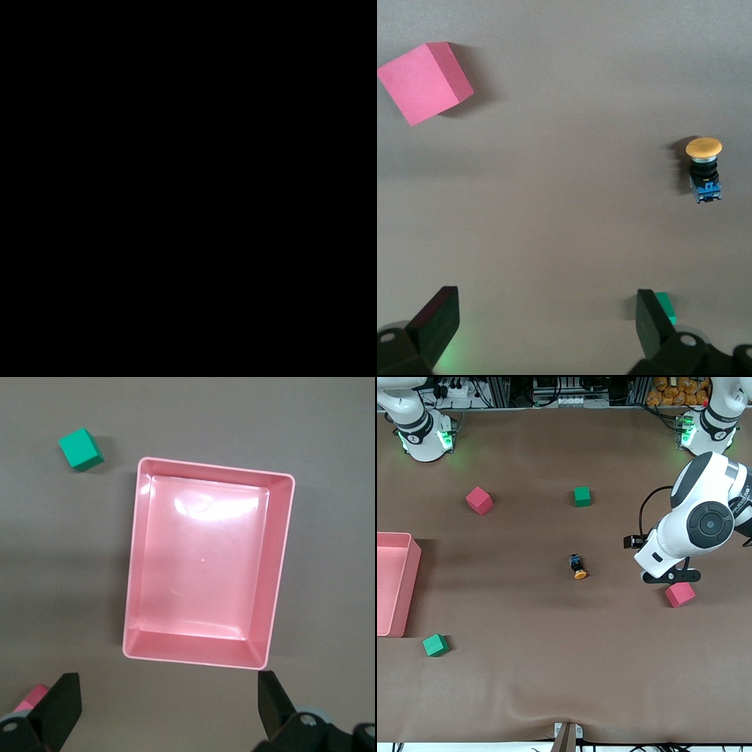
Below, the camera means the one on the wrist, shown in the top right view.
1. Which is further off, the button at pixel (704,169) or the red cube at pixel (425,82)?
Farther: the button
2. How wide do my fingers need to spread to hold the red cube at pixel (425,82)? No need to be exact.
Looks like 8 cm.
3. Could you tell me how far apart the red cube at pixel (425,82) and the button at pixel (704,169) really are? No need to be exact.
Around 32 cm.
